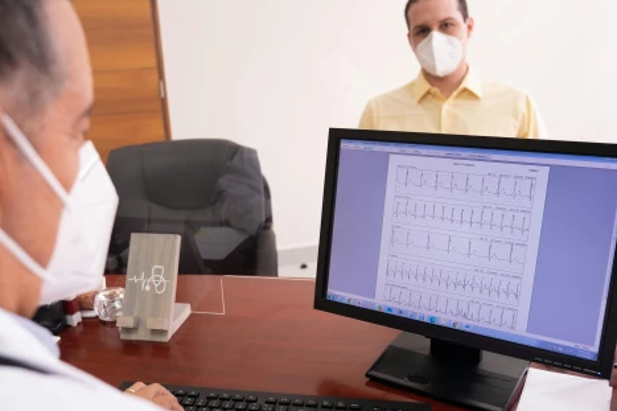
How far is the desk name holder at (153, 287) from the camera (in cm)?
123.3
